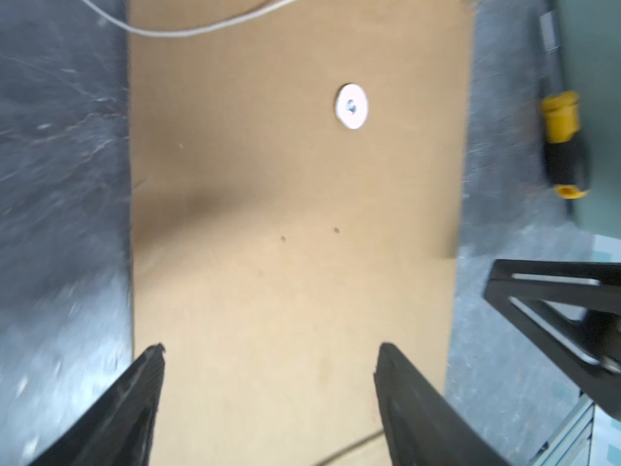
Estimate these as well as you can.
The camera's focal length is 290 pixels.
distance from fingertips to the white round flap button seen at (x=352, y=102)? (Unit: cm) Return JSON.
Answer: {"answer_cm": 13.9}
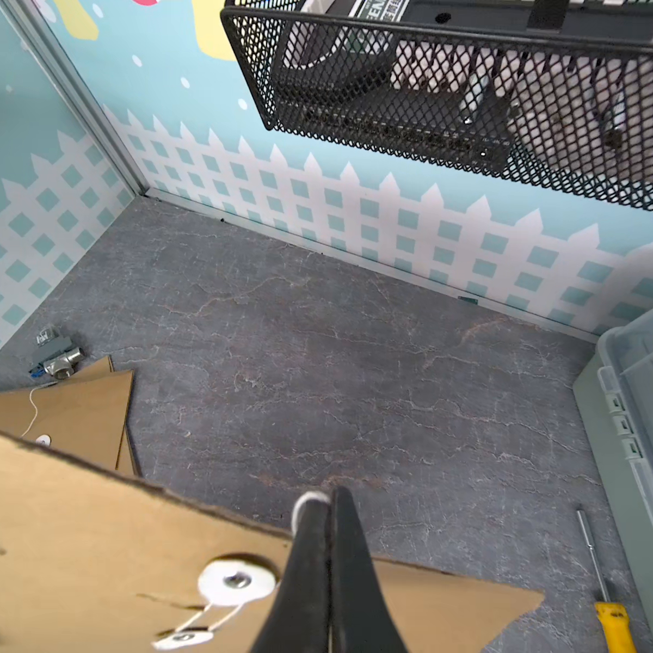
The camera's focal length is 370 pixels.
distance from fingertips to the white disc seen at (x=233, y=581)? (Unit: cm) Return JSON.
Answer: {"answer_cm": 4.8}
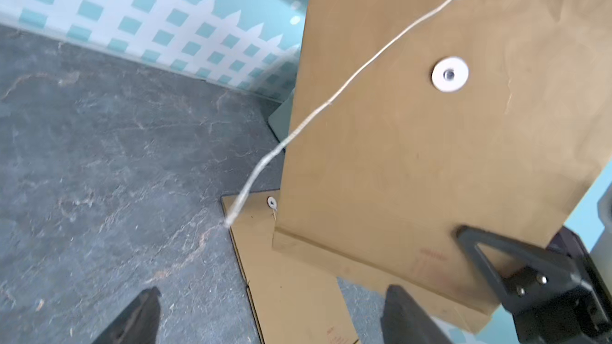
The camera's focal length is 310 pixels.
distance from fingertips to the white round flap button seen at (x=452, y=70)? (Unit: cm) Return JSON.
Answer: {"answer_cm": 20.9}
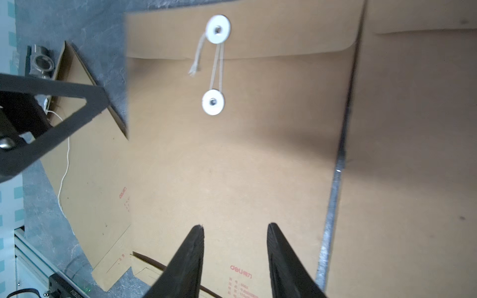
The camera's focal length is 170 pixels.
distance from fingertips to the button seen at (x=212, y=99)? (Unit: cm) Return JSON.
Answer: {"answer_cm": 13.5}
